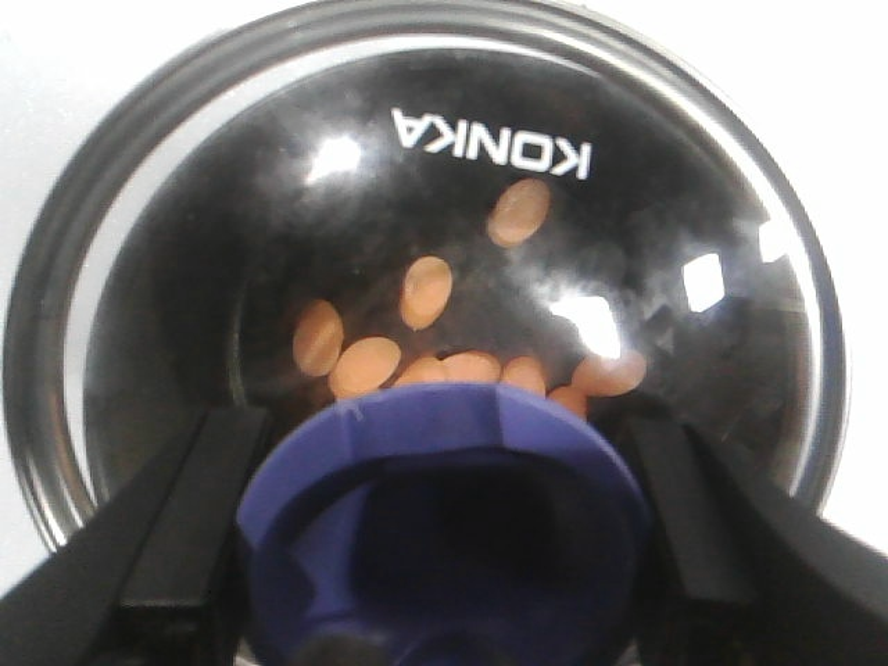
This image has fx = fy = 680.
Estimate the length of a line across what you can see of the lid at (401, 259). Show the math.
True span ≈ 18.0 cm
Endpoints: (18, 279), (814, 239)
Span in pixels = √((814 − 18)² + (279 − 239)²) = 797 px
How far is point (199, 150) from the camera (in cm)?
17.2
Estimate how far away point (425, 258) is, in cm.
21.8
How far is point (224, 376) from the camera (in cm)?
20.5
